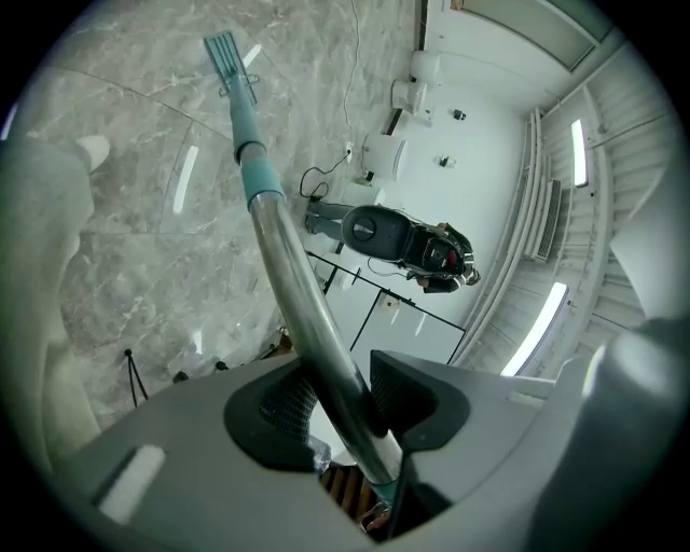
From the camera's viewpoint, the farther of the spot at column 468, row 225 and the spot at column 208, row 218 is the spot at column 468, row 225.
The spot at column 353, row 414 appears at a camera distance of 0.06 metres.
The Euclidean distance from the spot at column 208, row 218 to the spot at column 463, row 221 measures 3.01 metres.
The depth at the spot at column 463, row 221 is 2.19 metres.
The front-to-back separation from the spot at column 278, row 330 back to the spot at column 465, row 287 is 0.47 metres.
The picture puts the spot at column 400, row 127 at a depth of 2.16 metres.
